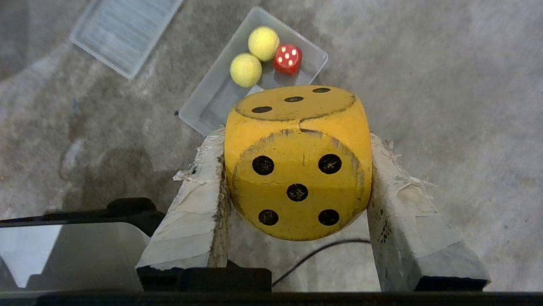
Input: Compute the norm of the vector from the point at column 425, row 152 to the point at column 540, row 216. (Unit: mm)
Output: around 274 mm
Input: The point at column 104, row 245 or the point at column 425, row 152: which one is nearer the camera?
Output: the point at column 104, row 245
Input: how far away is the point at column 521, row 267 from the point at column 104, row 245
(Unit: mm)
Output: around 786 mm
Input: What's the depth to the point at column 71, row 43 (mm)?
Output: around 640 mm
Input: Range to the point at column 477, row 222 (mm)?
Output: around 571 mm
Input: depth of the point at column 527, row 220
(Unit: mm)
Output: around 567 mm
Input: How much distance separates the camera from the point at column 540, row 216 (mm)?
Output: around 565 mm
